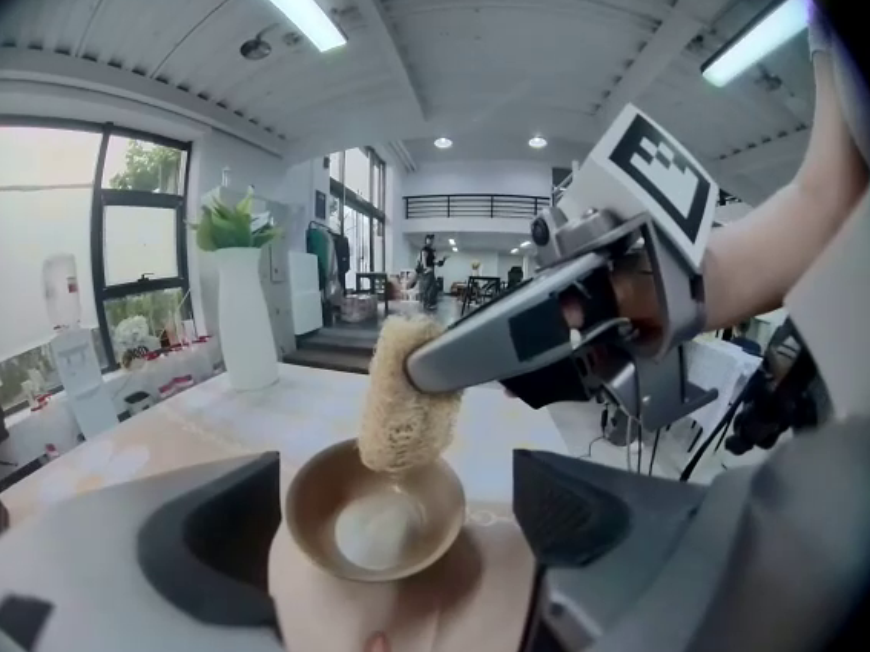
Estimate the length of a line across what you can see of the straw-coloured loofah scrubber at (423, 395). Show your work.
Actual size ≈ 5.4 cm
Endpoints: (368, 386), (461, 402)
Size in pixels = √((461 - 368)² + (402 - 386)²) = 94 px
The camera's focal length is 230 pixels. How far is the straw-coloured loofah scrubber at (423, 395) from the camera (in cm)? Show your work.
Distance = focal length · actual size / size in pixels = 230 · 5.4 / 94 = 13.2 cm
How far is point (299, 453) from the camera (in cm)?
22.2
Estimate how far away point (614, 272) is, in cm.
9.4
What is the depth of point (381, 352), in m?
0.132
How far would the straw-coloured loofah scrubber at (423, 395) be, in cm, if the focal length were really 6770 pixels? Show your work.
Distance = focal length · actual size / size in pixels = 6770 · 5.4 / 94 = 388.9 cm
